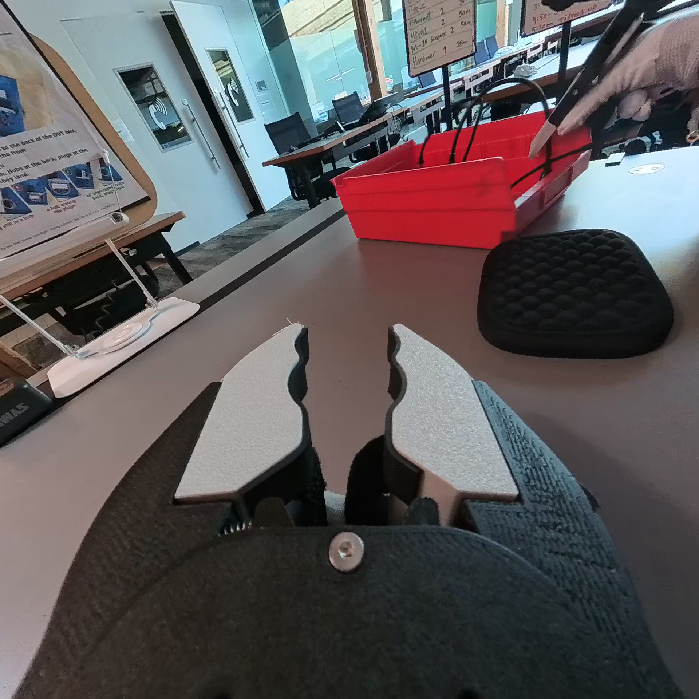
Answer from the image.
which farther the surface at <229, 59> vs the table at <264, 287>	the surface at <229, 59>
the surface at <433, 267> distance to camera	0.373 m
range to the surface at <449, 39>	1.092 m
nearer item, the surface at <224, 545> vs the surface at <604, 106>	the surface at <224, 545>
which nearer the surface at <79, 310> vs the surface at <220, 476>	the surface at <220, 476>
